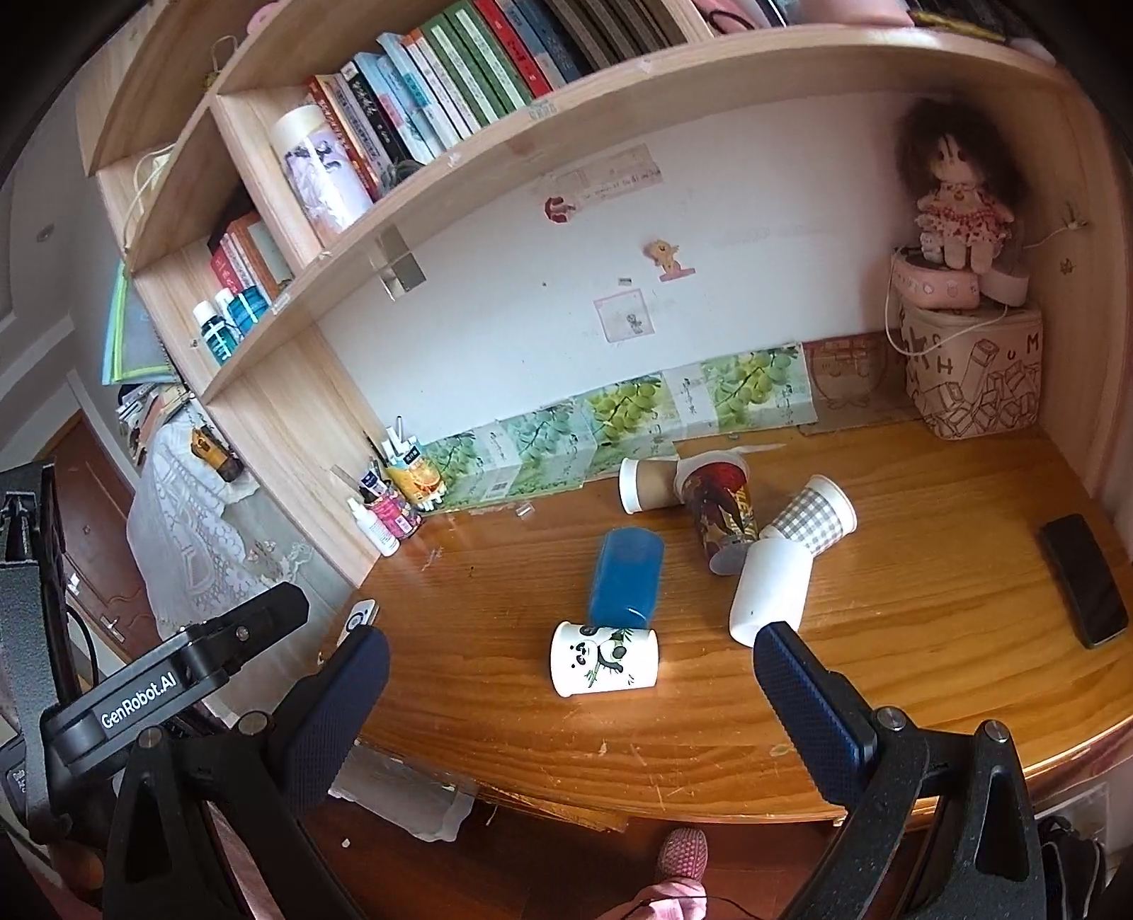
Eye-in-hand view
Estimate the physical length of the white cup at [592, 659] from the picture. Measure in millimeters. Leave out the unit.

94

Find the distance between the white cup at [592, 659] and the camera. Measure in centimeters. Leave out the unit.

36.0

